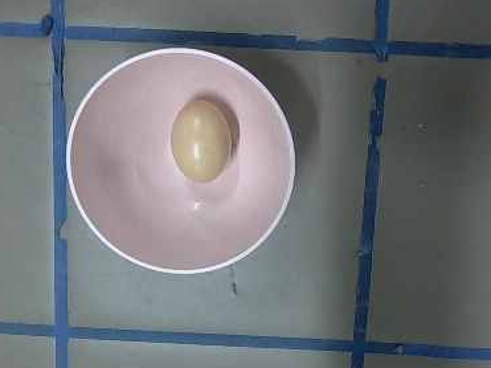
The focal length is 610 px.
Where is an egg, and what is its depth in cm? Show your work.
Pixel: (201, 139)
Edge pixels: (201, 99), (201, 182)
Size in pixels = 182 - 99 = 83 px
True size ~ 5.9 cm
Distance = focal length * true size / size in pixels = 610 * 5.9 / 83 = 43.4 cm
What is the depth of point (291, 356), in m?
0.499
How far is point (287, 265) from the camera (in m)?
0.484
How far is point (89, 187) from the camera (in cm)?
41.7
